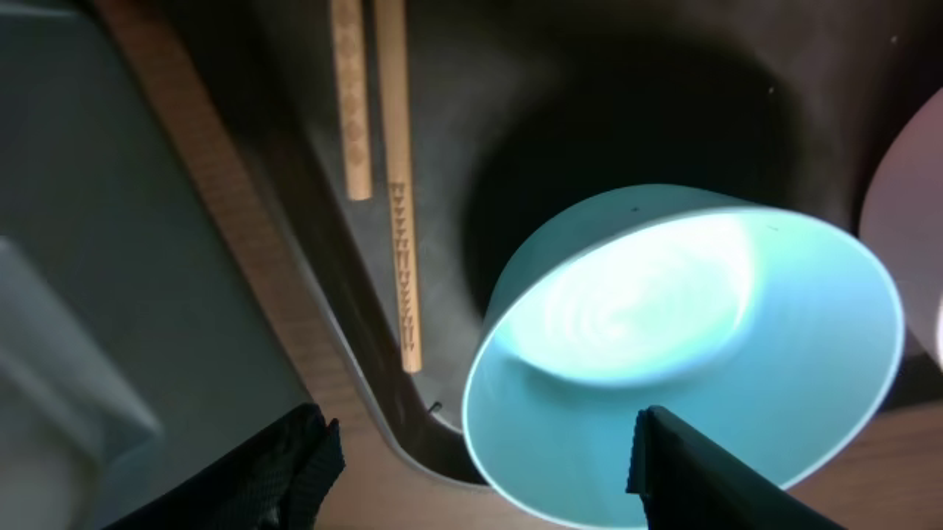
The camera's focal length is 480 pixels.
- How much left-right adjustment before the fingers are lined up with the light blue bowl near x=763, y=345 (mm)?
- Roughly 103 mm right.
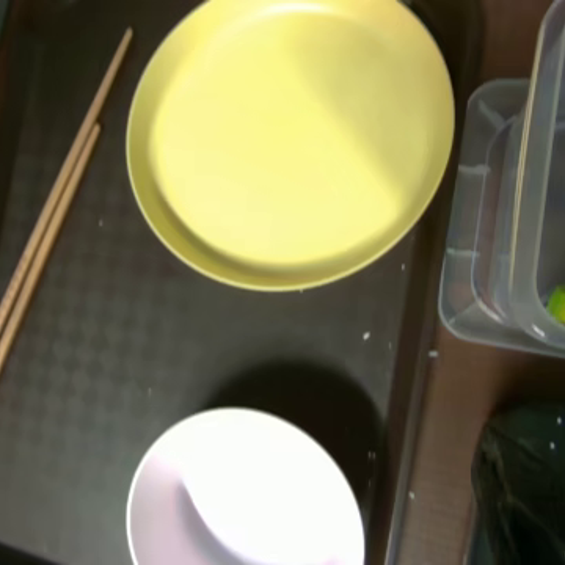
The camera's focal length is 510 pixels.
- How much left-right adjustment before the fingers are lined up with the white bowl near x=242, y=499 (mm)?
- Roughly 15 mm right.
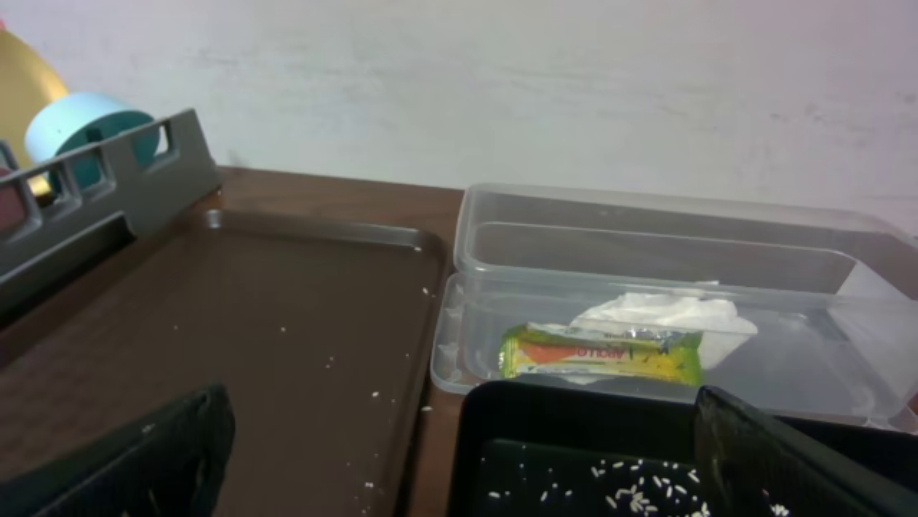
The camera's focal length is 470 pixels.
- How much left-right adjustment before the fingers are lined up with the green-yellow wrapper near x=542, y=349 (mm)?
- Roughly 57 mm right.
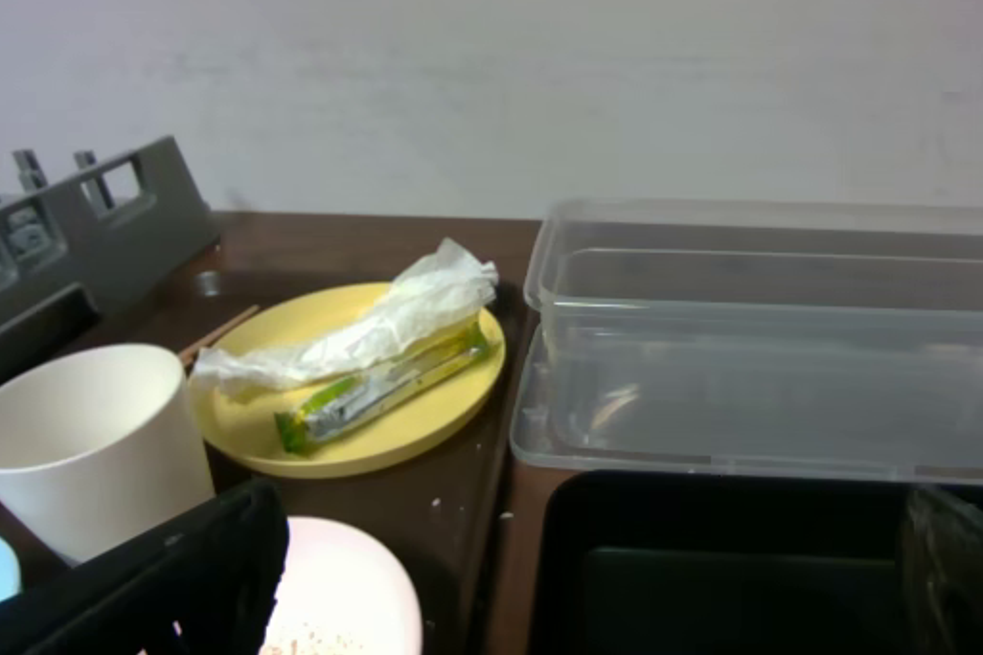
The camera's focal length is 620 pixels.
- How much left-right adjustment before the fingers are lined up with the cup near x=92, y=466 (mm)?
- Roughly 180 mm left.
